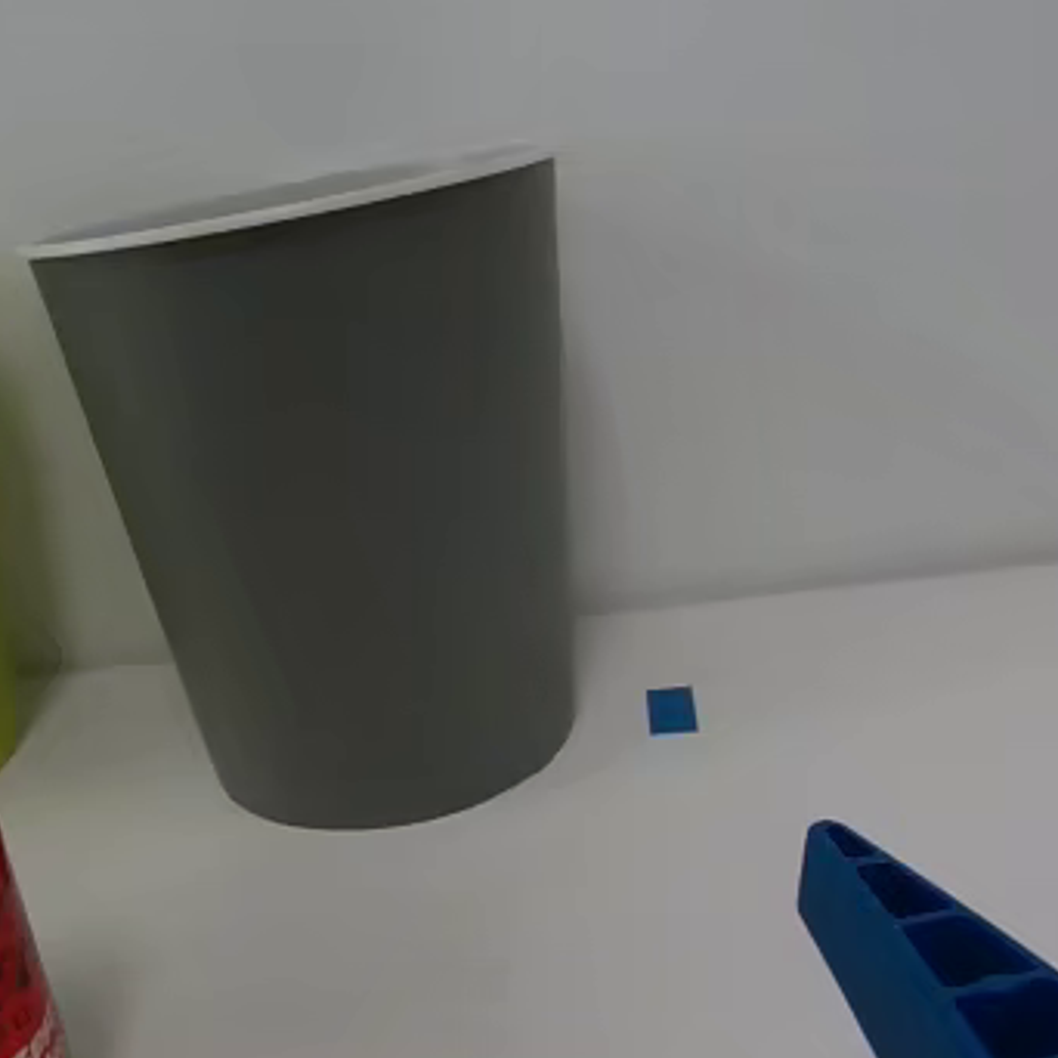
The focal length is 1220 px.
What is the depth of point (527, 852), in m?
0.429
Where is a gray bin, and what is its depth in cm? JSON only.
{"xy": [338, 471], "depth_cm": 40.3}
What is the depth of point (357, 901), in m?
0.419
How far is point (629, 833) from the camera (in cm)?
42.8
